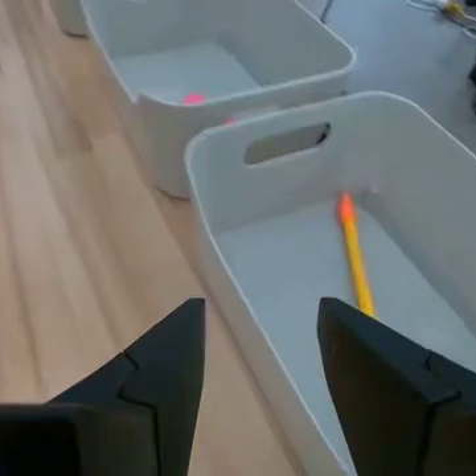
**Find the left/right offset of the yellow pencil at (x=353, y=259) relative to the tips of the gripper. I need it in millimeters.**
64 right

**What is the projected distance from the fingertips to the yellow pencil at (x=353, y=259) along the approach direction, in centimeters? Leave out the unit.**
14.0

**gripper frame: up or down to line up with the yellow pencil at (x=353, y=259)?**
down

